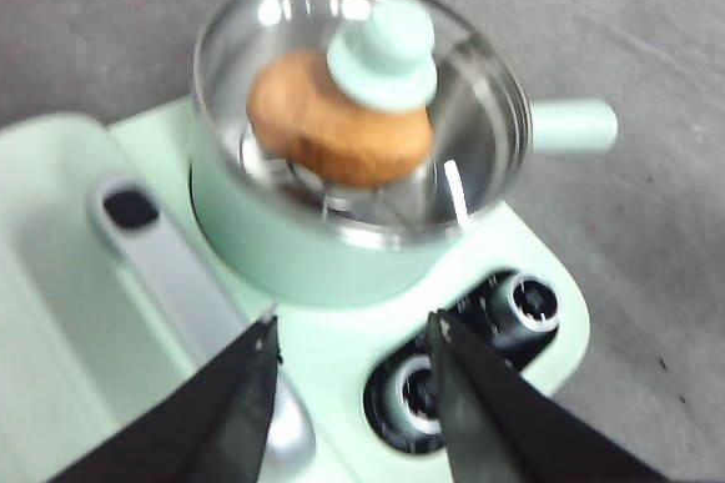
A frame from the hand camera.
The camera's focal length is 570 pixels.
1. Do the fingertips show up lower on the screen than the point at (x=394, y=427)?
no
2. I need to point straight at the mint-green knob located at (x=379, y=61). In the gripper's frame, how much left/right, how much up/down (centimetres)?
0.9 centimetres right / 4.1 centimetres up
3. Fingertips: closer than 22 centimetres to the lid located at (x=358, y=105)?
yes
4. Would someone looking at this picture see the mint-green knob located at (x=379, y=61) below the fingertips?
no
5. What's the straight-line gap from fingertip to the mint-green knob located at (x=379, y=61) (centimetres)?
approximately 13.6 centimetres
